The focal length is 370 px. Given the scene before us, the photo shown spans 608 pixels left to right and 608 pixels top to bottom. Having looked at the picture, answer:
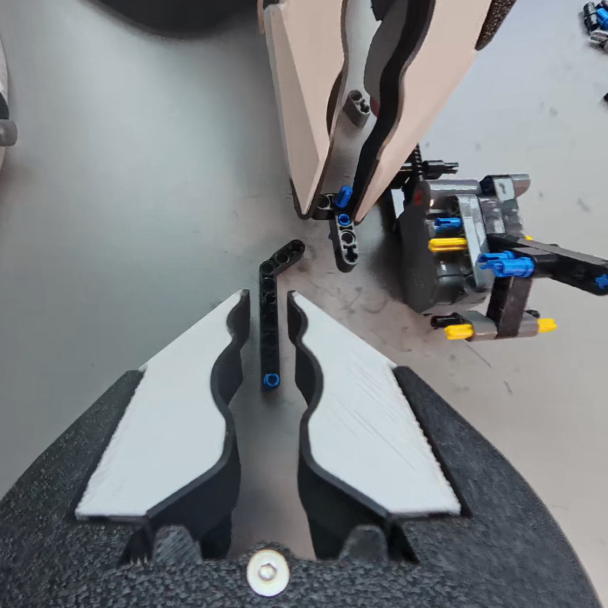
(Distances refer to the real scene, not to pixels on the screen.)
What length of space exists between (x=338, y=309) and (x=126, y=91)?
145 mm

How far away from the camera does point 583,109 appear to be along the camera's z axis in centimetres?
22.9

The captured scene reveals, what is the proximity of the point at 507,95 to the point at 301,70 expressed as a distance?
0.154 metres

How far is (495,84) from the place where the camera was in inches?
8.80

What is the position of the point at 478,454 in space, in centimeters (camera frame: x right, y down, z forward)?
(3.4, 3.0, 7.4)

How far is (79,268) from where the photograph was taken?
0.153 m

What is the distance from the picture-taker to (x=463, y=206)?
5.83 inches

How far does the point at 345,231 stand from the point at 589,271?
0.253 ft

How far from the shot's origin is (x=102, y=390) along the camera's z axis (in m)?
0.141

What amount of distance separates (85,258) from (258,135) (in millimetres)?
100

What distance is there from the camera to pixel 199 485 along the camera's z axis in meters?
0.063

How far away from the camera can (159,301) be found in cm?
15.5

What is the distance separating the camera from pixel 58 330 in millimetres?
144

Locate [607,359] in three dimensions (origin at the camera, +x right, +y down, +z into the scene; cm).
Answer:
(14.1, 2.8, 18.7)

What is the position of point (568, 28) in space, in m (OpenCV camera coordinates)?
(0.151, -0.157, 0.245)

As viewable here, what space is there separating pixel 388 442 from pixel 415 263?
10.4 centimetres

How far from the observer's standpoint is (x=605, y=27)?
246mm

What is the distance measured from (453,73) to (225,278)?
109 millimetres
